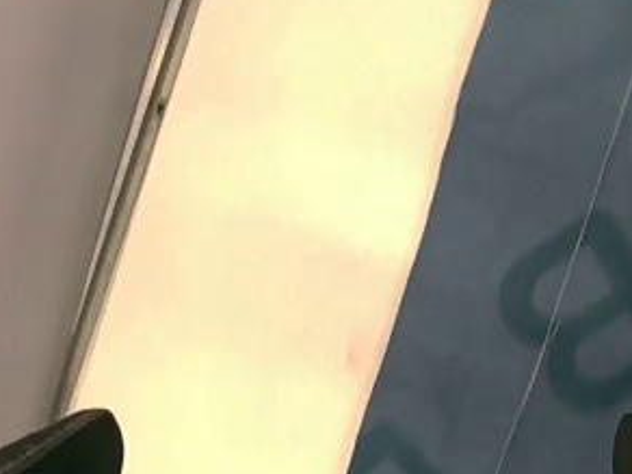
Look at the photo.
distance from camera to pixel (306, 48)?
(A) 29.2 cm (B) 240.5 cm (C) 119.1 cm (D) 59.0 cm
(A)
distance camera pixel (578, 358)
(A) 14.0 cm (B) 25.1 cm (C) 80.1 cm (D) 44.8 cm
(B)
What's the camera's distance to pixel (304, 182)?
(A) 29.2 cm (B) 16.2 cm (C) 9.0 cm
(A)
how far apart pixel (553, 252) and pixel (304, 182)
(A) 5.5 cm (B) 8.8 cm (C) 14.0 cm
(B)
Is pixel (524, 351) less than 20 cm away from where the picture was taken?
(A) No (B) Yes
(A)
